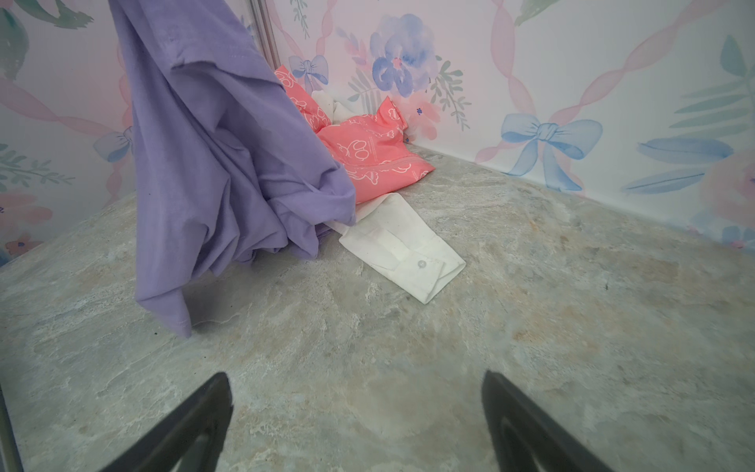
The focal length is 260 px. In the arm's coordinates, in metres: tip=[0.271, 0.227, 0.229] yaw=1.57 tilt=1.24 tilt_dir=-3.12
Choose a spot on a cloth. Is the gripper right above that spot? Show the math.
Cloth: pixel (240, 177)
Spot straight below the gripper: (369, 462)
Error right in the image ≈ -0.134 m
Error up in the image ≈ 0.226 m
Image right, in the arm's axes = (cos(yaw), sin(yaw)) = (cos(1.57), sin(1.57)) = (0.001, 1.000)
Image up, in the arm's axes = (-sin(yaw), cos(yaw)) = (-1.000, 0.001)
Move = error right × image right + error up × image up = -0.134 × (0.001, 1.000) + 0.226 × (-1.000, 0.001) = (-0.226, -0.134) m
New position = tip + move = (0.271, 0.227) + (-0.226, -0.134) = (0.045, 0.093) m
Length of the move = √((-0.226)² + (-0.134)²) = 0.263 m
Lined up (within 0.02 m)? 0.263 ≥ 0.02, so no
